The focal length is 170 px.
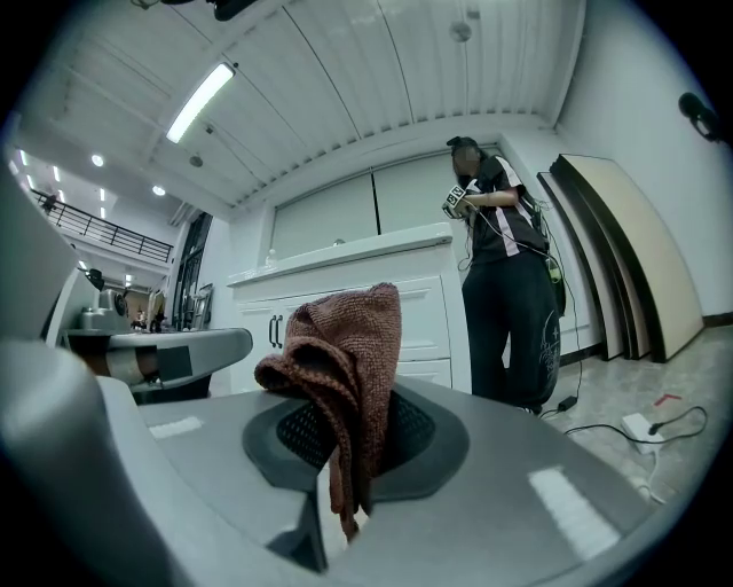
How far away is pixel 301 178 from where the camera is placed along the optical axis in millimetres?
2270

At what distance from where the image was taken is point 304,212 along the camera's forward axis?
2429 mm

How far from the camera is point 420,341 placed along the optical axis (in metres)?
0.448

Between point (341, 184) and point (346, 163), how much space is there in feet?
0.990

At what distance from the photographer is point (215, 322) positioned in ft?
8.185

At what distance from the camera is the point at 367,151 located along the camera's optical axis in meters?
1.917

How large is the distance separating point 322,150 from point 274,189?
1032 mm

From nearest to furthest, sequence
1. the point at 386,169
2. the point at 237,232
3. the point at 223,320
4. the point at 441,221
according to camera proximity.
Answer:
the point at 441,221 → the point at 386,169 → the point at 223,320 → the point at 237,232

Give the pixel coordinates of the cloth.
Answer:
(351, 343)

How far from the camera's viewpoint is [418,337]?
453mm

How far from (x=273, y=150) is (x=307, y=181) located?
68.9cm

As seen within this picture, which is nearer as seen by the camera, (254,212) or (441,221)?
(441,221)

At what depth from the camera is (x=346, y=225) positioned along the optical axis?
2092mm

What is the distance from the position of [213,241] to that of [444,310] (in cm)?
476.4

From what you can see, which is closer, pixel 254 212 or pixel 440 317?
pixel 440 317

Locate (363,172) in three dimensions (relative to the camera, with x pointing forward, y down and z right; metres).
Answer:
(2.175, -1.610, -0.046)

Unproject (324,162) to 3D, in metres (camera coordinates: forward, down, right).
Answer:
(2.103, -1.766, -0.598)

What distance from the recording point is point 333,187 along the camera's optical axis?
7.616 ft
